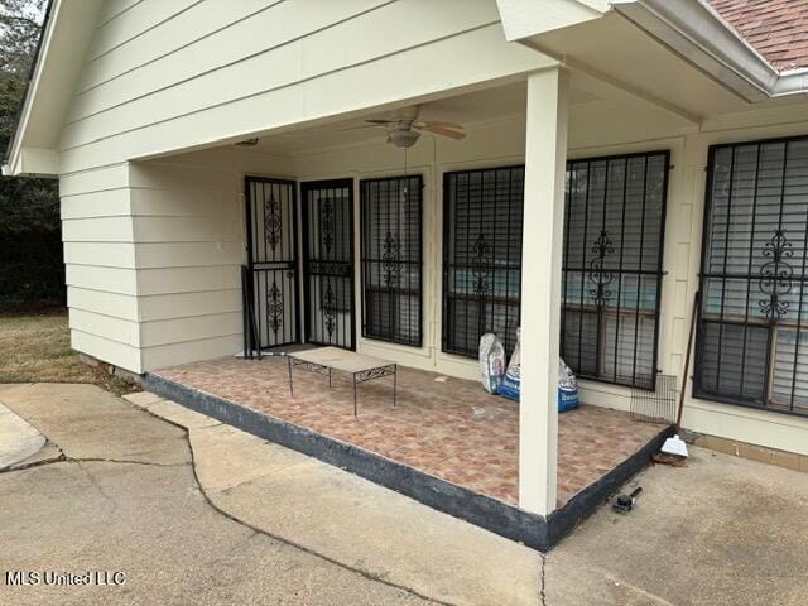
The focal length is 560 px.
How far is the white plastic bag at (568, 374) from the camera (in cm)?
439.1
